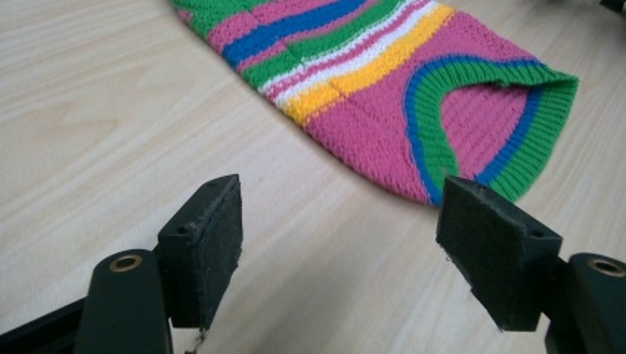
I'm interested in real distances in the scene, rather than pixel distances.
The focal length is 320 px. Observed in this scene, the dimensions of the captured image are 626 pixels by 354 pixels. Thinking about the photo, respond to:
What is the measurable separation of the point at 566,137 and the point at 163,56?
0.813 feet

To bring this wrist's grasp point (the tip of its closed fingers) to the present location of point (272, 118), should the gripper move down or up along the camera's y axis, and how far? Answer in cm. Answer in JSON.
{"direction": "up", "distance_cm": 3.8}

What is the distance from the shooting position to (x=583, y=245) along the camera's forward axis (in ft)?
0.535

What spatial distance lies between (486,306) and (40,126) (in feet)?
0.597

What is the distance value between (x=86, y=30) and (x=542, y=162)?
26.1 cm

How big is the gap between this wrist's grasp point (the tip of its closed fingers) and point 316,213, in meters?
0.033

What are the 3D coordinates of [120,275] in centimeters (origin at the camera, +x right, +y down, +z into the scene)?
(-3.7, 1.9, 6.2)

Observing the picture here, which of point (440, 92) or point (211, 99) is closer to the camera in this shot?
point (211, 99)

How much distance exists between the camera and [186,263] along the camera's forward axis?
6.7cm

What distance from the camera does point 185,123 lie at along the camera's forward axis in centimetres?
15.5

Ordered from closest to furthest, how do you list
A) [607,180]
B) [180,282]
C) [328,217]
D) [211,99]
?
[180,282], [328,217], [211,99], [607,180]

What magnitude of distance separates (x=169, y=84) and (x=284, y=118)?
6.1 cm

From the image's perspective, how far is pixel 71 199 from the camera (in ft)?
0.416

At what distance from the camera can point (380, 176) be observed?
15.5 cm

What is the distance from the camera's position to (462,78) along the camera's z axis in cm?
19.8

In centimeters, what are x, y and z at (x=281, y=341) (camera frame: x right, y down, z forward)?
(-1.2, 6.0, 11.6)

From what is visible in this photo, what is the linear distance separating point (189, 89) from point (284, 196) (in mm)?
77

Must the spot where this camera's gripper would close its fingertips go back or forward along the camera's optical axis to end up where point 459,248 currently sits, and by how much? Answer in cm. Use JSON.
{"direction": "back", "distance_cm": 2.4}

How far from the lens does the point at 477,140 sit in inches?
7.05

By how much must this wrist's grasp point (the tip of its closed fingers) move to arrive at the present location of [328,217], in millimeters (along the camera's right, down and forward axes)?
(-3, 11, 31)

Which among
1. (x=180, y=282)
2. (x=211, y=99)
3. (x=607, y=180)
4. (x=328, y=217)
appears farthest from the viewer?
(x=607, y=180)

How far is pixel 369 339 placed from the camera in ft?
0.401

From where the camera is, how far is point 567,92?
0.199 m

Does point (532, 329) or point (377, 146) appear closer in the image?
point (532, 329)

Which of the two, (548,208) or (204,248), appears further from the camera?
(548,208)

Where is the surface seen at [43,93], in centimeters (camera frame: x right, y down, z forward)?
(-12.5, -3.9, 14.8)
